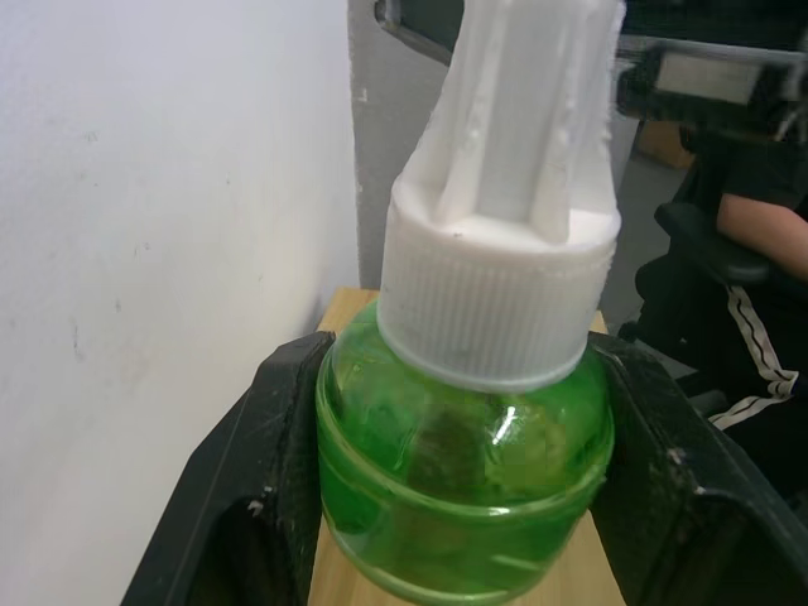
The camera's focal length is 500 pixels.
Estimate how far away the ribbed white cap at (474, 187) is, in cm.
5.9
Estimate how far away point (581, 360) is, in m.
0.07
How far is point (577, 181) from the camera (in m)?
0.06
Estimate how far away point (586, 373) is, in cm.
6.8
